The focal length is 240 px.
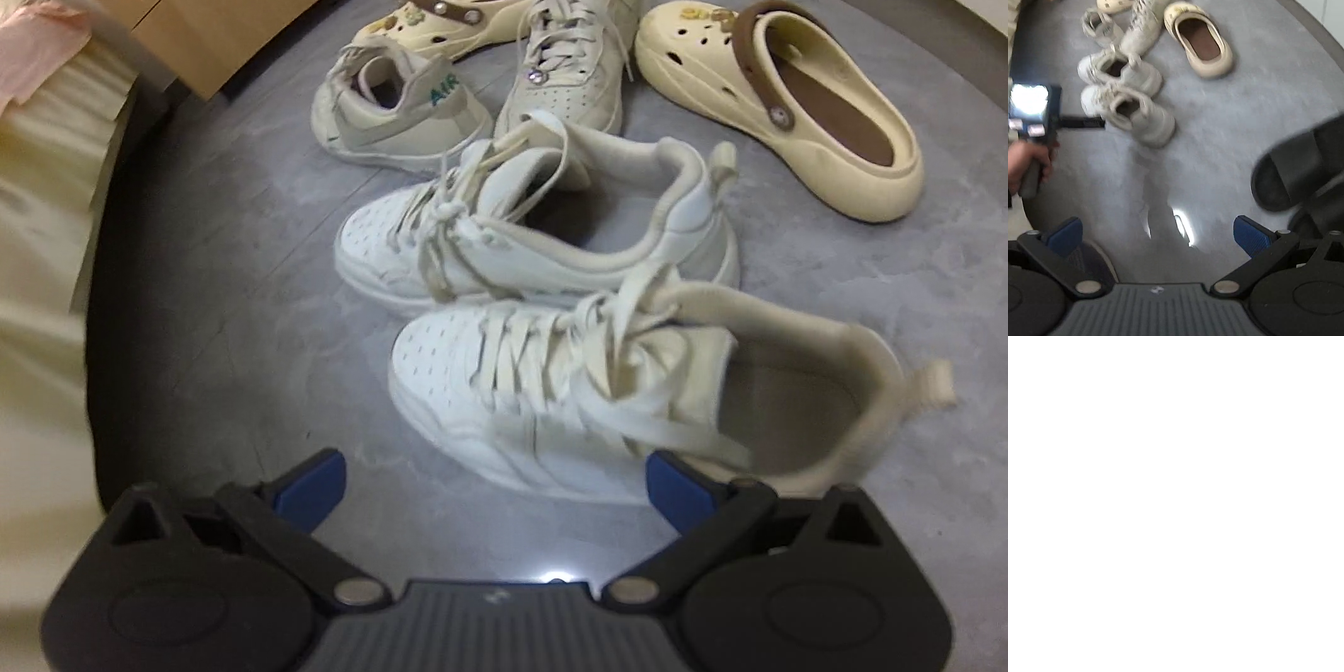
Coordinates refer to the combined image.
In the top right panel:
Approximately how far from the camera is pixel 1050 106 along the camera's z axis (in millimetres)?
308

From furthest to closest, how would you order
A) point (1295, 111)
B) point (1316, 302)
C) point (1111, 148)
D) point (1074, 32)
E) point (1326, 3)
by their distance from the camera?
point (1074, 32) → point (1111, 148) → point (1295, 111) → point (1326, 3) → point (1316, 302)

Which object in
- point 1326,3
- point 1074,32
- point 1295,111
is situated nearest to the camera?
point 1326,3

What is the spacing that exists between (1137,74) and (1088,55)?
344 millimetres

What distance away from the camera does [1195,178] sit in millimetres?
500

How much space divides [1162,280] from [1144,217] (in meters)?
0.149

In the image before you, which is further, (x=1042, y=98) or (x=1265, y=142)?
(x=1265, y=142)

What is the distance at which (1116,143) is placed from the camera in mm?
586

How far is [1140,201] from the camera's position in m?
0.534

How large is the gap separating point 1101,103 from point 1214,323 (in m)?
0.503

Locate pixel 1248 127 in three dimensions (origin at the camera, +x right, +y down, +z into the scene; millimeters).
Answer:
(154, -84, 479)

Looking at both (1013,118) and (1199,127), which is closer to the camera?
(1013,118)

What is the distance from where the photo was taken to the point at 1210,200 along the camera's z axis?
481 mm

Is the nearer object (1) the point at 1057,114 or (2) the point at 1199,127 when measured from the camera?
(1) the point at 1057,114

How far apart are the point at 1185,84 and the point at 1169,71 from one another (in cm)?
6.3

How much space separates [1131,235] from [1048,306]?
0.503m

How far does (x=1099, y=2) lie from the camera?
66.6cm

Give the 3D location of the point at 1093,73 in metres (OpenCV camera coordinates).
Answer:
(-0.199, -0.233, 0.523)

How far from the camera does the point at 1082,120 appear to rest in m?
0.376

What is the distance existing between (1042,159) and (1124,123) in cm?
19.8

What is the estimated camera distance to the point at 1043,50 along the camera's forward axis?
0.831 metres

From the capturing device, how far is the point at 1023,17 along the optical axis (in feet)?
3.452

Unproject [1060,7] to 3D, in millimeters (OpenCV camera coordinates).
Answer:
(-563, -808, 882)
